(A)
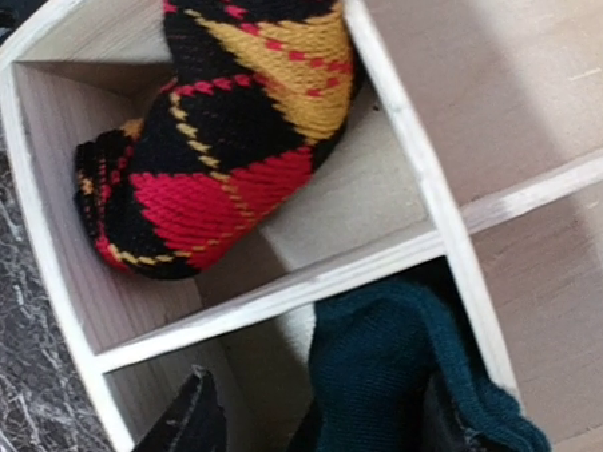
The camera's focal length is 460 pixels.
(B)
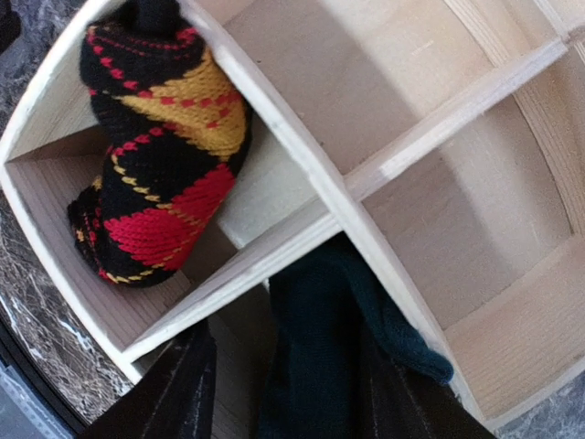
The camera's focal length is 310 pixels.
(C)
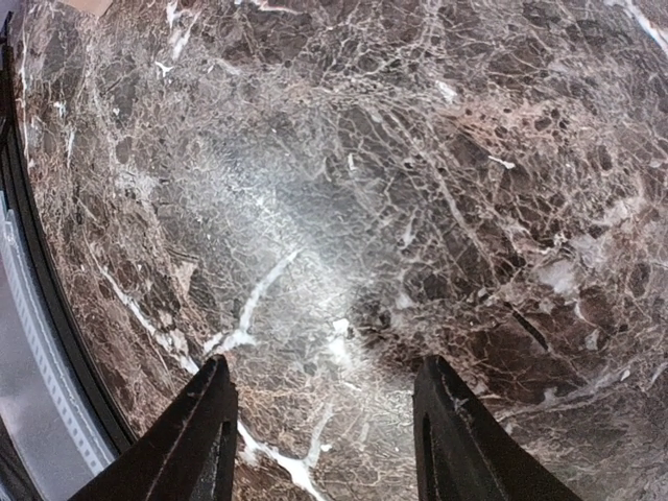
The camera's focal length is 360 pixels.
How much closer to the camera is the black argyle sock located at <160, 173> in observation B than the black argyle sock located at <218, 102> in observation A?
2.2 cm
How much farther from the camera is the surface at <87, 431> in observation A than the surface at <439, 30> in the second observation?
6.9 cm
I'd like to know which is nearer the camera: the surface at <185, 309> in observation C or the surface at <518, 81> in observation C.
the surface at <518, 81> in observation C
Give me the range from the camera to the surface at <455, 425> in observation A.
6.4 cm
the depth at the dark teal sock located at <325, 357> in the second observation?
8.0 cm
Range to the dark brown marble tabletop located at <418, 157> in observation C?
11.0 cm
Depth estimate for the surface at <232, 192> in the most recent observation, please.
14.2 cm
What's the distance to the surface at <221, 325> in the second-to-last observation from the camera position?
11.7 cm
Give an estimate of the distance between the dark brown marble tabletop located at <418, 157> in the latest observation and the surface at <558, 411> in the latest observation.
9.8 cm
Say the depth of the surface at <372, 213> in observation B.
10.8 cm
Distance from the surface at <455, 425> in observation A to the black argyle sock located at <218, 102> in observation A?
7.2 cm
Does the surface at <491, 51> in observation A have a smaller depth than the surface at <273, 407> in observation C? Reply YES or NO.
YES
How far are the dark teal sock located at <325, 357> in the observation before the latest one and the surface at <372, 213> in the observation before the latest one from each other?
5.3 cm
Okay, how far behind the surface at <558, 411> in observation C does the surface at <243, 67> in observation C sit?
4.2 cm
